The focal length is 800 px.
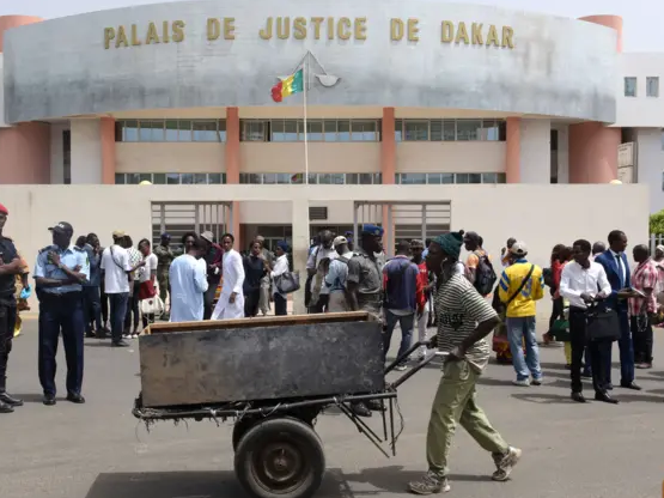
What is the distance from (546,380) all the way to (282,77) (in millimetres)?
23172

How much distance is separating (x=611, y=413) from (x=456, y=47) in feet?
86.5

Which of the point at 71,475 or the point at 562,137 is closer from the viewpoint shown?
the point at 71,475

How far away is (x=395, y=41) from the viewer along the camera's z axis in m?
31.7

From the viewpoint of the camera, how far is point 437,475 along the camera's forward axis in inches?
215

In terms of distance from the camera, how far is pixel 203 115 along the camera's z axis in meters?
34.6

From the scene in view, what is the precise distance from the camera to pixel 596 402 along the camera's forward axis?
8712mm

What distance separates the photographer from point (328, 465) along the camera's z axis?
6.14 metres

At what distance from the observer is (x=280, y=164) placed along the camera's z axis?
35.2 meters

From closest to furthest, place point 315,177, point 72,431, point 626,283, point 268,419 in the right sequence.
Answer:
1. point 268,419
2. point 72,431
3. point 626,283
4. point 315,177

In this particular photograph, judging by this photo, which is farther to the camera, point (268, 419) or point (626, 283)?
point (626, 283)

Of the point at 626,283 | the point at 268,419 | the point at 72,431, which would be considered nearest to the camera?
the point at 268,419

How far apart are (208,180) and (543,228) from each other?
20.0m

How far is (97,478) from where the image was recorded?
5.78 m

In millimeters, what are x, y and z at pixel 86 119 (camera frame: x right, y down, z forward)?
(-10912, -5776, 35550)

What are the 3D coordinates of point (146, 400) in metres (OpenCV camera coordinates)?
(-1.20, 0.98, 5.17)

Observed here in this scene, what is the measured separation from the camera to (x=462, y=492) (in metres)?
5.54

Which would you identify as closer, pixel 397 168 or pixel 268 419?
pixel 268 419

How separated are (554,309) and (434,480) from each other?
7.94m

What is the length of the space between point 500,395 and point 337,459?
333 centimetres

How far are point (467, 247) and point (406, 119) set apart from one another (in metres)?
26.0

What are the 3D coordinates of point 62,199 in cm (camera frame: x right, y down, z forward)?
(-617, -114, 1830)

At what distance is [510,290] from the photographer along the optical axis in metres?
9.78
